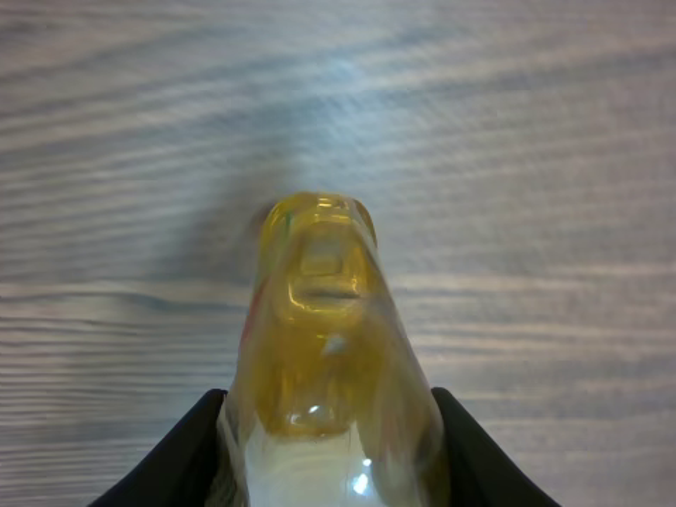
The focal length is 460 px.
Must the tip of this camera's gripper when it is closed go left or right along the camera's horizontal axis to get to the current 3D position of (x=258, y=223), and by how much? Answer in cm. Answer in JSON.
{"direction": "left", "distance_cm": 3.4}

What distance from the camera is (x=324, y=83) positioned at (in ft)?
0.723

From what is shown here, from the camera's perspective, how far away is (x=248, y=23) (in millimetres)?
211

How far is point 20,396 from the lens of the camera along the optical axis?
0.219 meters

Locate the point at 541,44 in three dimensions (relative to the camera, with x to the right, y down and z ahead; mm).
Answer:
(102, -105, 233)

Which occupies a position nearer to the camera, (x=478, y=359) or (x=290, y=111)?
(x=290, y=111)

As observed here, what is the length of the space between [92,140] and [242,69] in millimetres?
78

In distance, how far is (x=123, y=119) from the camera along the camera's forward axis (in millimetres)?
209

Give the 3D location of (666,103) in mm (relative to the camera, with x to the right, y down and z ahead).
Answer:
(174, -80, 248)

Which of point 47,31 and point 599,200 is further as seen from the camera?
point 599,200

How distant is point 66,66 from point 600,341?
0.309 m

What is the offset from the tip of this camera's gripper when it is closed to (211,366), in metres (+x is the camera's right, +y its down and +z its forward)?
(-0.060, 0.024, 0.136)

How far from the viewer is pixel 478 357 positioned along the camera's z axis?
25.2 centimetres

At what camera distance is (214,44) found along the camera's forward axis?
21.0 centimetres

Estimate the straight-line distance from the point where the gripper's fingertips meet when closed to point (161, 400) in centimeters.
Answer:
16.5

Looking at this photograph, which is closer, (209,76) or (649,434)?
(209,76)

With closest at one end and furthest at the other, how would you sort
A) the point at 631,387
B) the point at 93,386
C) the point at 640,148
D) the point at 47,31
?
the point at 47,31
the point at 93,386
the point at 640,148
the point at 631,387

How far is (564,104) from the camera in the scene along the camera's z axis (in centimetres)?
24.0

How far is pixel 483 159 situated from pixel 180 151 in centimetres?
15.1

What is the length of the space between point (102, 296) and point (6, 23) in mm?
130

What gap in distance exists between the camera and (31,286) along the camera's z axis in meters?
0.212

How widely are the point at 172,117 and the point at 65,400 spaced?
15.0 centimetres

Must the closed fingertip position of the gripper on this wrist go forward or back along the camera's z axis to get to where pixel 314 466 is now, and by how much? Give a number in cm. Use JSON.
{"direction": "back", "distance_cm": 3.0}

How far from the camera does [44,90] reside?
0.202m

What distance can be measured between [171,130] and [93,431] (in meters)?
0.157

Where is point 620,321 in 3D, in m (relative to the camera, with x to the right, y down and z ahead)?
(0.158, 0.038, 0.262)

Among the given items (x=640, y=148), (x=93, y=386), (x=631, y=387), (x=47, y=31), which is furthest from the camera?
(x=631, y=387)
